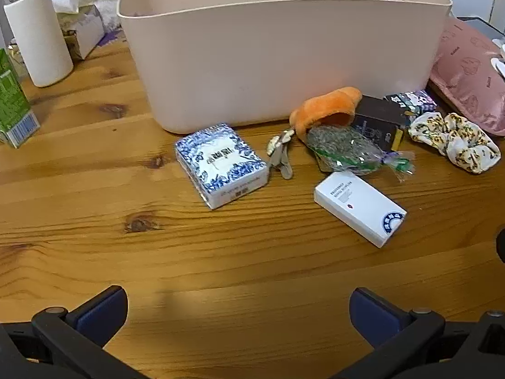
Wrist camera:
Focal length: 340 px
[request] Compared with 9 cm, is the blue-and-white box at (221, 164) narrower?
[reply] yes
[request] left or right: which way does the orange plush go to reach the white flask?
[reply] left
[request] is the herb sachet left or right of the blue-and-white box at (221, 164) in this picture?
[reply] right
